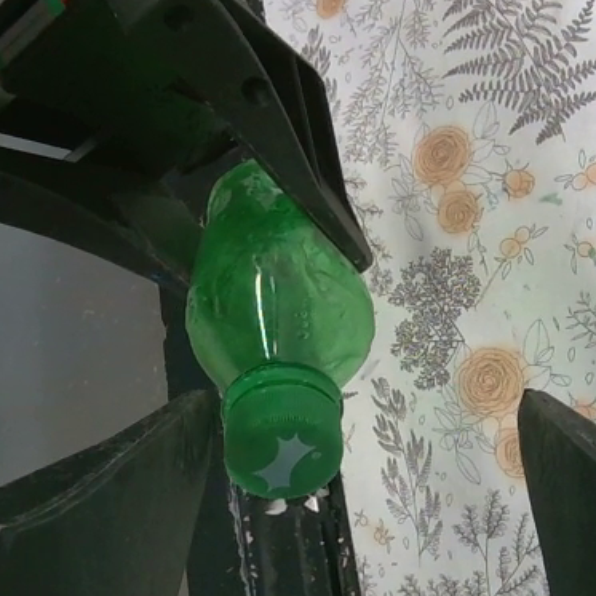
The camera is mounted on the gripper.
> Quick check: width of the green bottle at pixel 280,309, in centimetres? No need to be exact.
6 centimetres
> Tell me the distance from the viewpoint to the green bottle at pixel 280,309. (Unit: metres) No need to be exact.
0.18 metres
